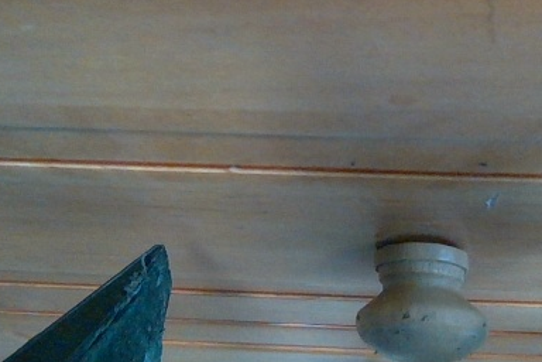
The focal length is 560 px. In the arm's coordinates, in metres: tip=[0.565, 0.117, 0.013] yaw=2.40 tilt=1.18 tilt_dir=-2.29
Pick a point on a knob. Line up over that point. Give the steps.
Knob: pixel (419, 301)
Going straight down, the gripper lands at: (388, 260)
Offset right in the image: about 0.005 m
Offset up in the image: about -0.006 m
Image right, in the arm's axes = (cos(yaw), sin(yaw)) = (cos(2.40), sin(2.40)) = (-0.737, 0.675)
Image up, in the arm's axes = (-sin(yaw), cos(yaw)) = (-0.675, -0.737)
Move = offset right * image right + offset up * image up = 0.005 * (-0.737, 0.675) + (-0.006) * (-0.675, -0.737) = (0.000, 0.008) m
New position = tip + move = (0.565, 0.117) + (0.000, 0.008) = (0.565, 0.125) m
Distance to move = sqrt(0.000^2 + 0.008^2) = 0.008 m
Lined up before the move (within 0.02 m)? 0.008 < 0.02, so yes
